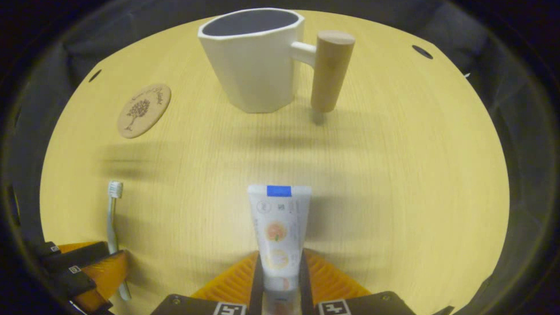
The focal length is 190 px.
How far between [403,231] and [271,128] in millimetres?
170

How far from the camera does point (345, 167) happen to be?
15.6cm

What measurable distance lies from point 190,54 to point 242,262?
1.024ft

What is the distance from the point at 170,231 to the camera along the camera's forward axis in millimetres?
139

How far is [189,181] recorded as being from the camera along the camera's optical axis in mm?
156

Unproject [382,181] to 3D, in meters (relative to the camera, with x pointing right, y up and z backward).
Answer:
(0.095, -0.022, -0.150)

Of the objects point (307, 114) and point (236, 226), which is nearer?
point (236, 226)

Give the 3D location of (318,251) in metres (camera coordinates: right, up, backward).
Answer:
(0.033, -0.088, -0.132)

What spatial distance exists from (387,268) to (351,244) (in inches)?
2.06

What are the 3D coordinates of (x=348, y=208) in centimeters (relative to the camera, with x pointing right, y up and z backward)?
(5.9, -4.8, -14.3)

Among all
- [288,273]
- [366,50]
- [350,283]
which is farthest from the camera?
[366,50]

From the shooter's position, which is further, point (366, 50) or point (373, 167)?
point (366, 50)

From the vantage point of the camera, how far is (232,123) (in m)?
0.18

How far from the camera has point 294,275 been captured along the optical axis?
0.335 ft

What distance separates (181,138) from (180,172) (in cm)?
4.2

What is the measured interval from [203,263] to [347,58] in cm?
21.2

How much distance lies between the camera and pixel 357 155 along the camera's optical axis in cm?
16.0

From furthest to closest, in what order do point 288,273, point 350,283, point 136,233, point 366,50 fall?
point 366,50 → point 136,233 → point 288,273 → point 350,283

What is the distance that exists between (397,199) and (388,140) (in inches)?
2.68

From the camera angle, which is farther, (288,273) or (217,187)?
(217,187)

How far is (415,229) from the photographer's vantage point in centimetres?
13.1

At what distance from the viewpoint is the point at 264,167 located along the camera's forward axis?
0.16m

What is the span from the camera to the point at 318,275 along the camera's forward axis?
0.09m
